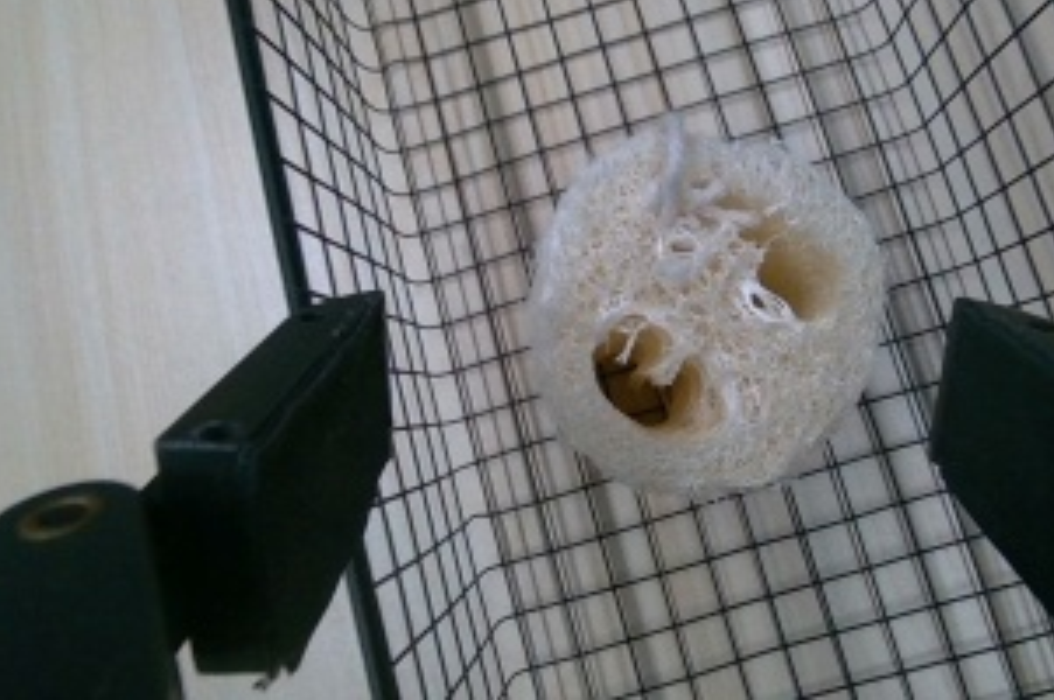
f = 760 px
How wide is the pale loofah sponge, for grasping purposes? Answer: 5.8 cm
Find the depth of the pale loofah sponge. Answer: 12.5 cm
